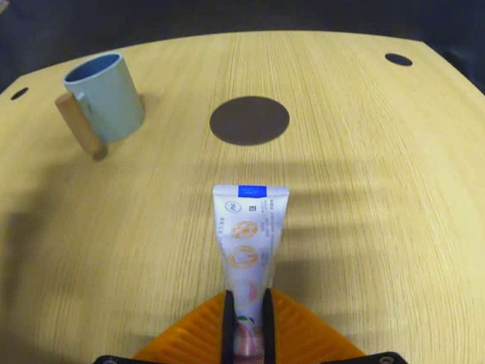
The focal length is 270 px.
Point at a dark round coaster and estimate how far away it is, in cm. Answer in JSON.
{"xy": [248, 120], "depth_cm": 32.1}
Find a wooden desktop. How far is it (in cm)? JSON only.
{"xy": [396, 218], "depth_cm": 22.0}
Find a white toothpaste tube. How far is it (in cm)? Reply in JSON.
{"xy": [248, 227], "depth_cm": 15.0}
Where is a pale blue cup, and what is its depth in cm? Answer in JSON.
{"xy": [104, 97], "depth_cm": 27.3}
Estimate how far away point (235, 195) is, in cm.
15.9
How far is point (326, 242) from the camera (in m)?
0.21
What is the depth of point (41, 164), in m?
0.31
